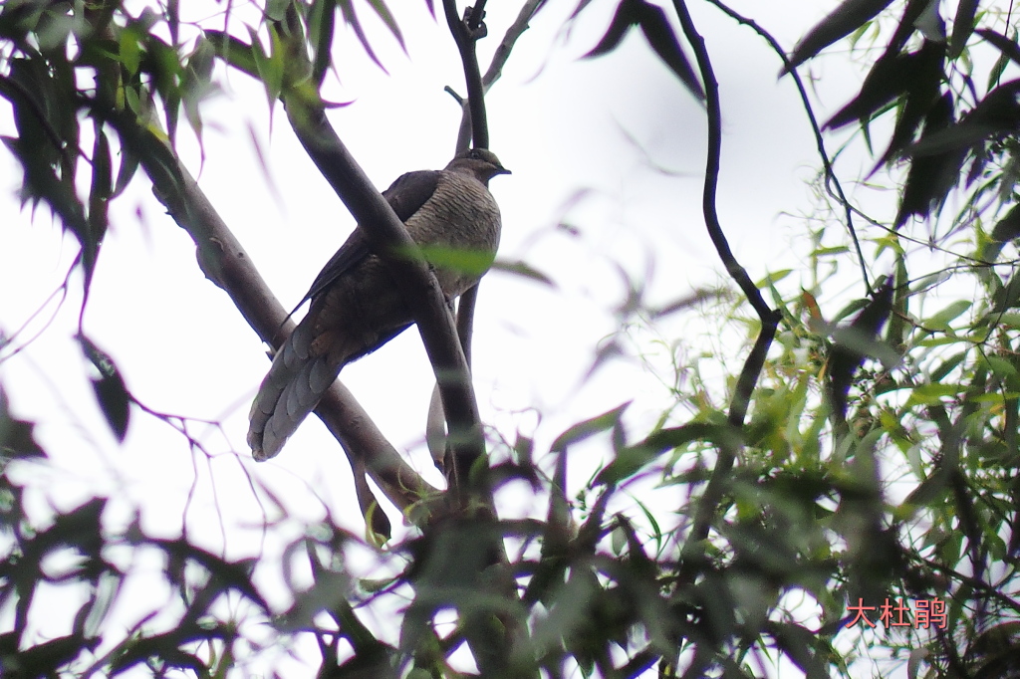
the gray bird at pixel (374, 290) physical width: 0.10 metres
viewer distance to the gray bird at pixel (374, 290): 1.43 metres
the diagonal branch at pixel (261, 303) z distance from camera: 1.34 metres
